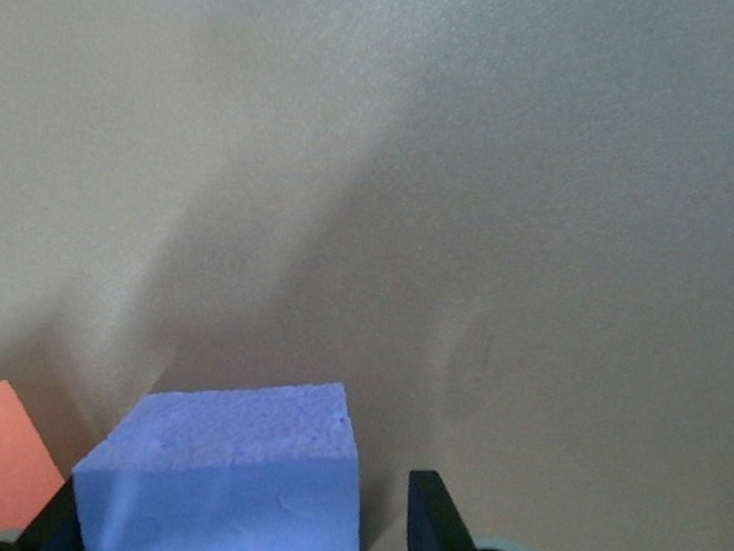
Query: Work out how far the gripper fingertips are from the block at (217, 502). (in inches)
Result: 1.7 inches
